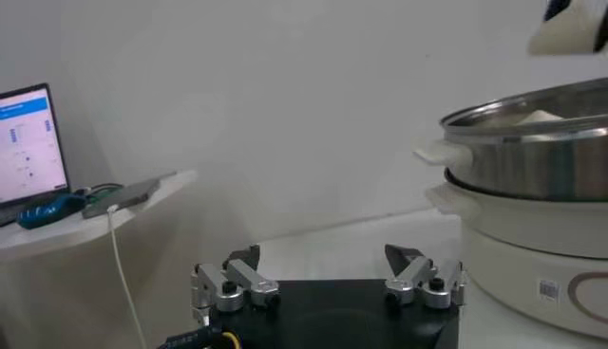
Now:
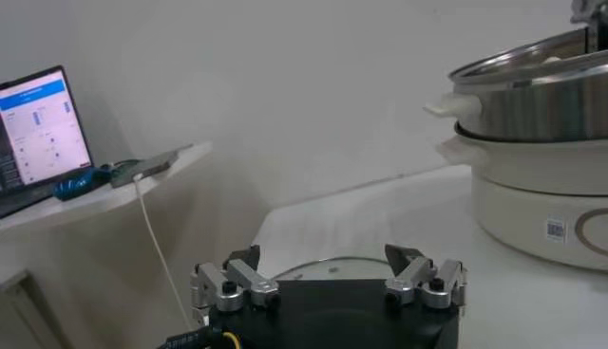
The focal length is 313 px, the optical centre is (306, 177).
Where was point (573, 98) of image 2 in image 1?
[562, 159]
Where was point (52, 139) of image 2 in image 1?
[28, 158]
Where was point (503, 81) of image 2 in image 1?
[494, 135]
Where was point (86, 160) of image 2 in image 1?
[62, 182]
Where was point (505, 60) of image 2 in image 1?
[495, 109]
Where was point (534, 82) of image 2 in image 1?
[524, 139]
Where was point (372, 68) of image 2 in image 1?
[364, 106]
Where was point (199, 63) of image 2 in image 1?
[190, 90]
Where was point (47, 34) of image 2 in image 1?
[37, 51]
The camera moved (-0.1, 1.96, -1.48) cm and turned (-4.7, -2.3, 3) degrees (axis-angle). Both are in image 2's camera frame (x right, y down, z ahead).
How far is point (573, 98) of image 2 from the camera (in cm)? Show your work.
Match in image 1: (562, 159)
Lens distortion: small
With the camera's turn undone = (562, 159) rotated by (4.7, 2.3, -3) degrees = (584, 118)
Disparity in y = 118 − 98 = 20 px
Pixels from centre = 118 − 177 = -59 px
Depth = (focal length × move down − pixels from centre × move ahead) / disparity = (313 × 1.96 − (-59) × (-1.48)) / 20 = (613.48 − 87.32) / 20 = 526.16 / 20 = 26.3 cm
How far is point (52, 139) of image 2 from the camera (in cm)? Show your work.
Match in image 1: (28, 158)
Lens distortion: small
With the camera's turn undone = (28, 158) rotated by (4.7, 2.3, -3) degrees = (47, 147)
Disparity in y = 147 − 139 = 8 px, too small to triangulate
Depth by eye ≈ 70.1 cm
